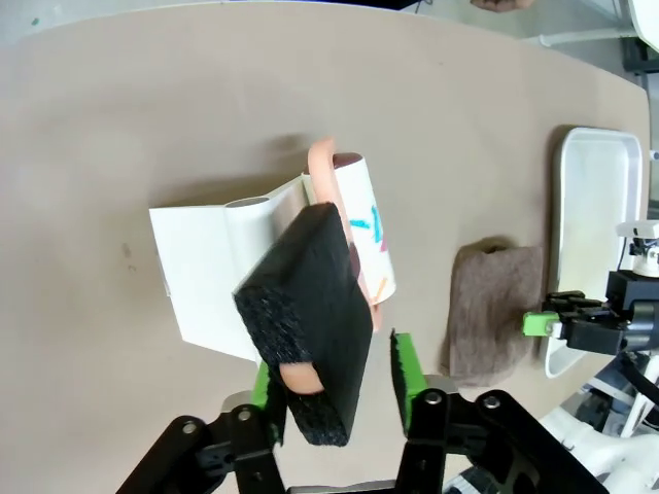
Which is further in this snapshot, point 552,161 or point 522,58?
point 552,161

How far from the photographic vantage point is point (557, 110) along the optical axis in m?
0.391

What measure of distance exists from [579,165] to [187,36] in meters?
0.500

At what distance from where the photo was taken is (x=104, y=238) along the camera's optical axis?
225 millimetres

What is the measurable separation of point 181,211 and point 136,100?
0.289ft

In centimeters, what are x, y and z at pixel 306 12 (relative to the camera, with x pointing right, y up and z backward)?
(-2.4, 19.6, -24.1)

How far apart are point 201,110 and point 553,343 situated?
56.4 centimetres

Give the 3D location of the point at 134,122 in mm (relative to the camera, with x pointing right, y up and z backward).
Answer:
(-137, 97, -214)

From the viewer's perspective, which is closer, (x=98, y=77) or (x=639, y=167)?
(x=98, y=77)

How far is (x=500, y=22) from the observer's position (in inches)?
50.30

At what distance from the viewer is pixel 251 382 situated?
304 mm

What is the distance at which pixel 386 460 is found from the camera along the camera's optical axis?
1.343 ft

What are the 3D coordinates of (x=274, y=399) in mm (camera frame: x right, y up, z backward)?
(-22, -46, -122)

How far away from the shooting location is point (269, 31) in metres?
0.234

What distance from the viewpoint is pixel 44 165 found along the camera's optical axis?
0.629ft

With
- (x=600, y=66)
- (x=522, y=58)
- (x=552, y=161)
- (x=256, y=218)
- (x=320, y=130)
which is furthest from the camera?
(x=600, y=66)

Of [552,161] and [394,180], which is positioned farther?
[552,161]

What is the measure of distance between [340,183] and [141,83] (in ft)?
0.506

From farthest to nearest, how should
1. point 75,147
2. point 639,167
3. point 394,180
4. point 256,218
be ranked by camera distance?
point 639,167, point 394,180, point 75,147, point 256,218

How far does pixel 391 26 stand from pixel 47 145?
0.938ft

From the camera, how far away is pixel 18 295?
0.201 metres

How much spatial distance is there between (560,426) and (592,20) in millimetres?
2447

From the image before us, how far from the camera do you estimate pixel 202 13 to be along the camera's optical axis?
210 millimetres
